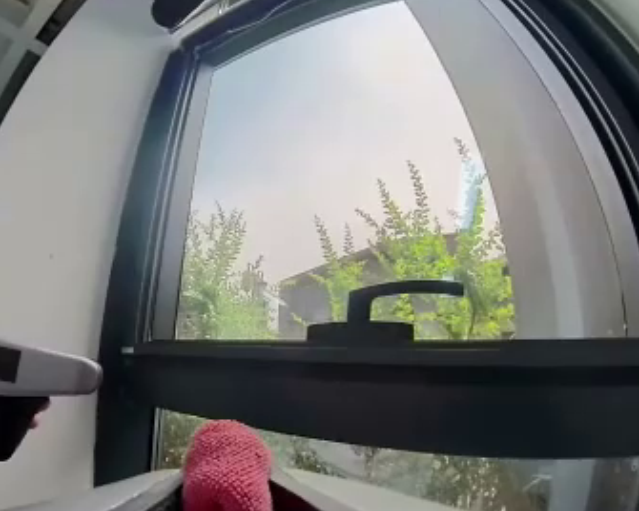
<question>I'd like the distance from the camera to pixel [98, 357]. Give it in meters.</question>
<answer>0.324 meters</answer>
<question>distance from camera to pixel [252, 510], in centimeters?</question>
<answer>5.7 centimeters</answer>
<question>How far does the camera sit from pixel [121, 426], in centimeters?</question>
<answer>32.1 centimeters</answer>
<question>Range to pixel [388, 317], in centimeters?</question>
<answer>33.4 centimeters</answer>
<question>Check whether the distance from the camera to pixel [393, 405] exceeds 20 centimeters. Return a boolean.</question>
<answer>True</answer>
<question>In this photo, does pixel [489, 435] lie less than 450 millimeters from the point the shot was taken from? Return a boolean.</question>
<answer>True</answer>
